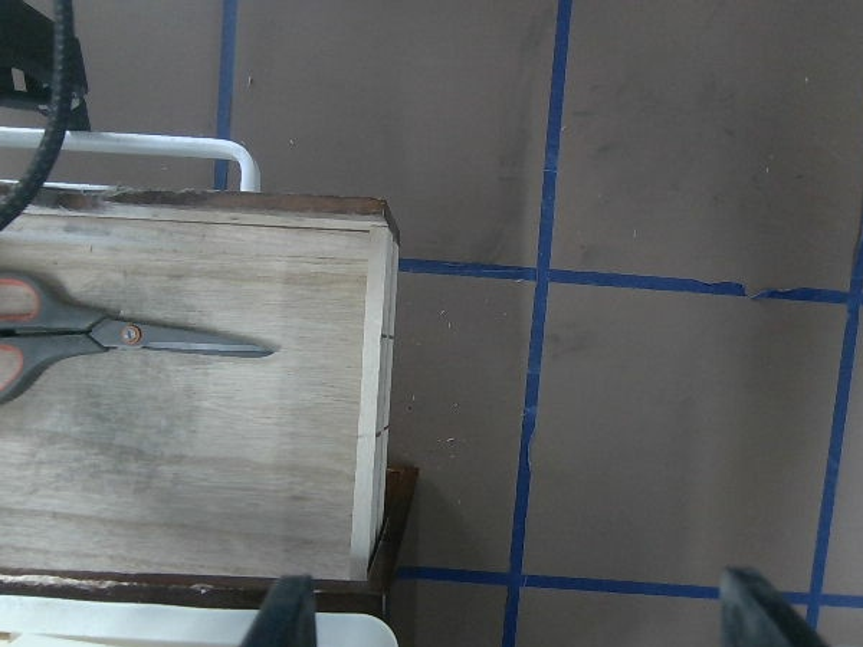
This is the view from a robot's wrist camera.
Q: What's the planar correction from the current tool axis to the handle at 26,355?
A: Move 22.2 cm to the left and 3.7 cm up.
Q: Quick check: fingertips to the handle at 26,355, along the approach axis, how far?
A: Still 16.0 cm.
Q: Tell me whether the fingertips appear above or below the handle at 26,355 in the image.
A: The fingertips appear below the handle at 26,355 in the image.
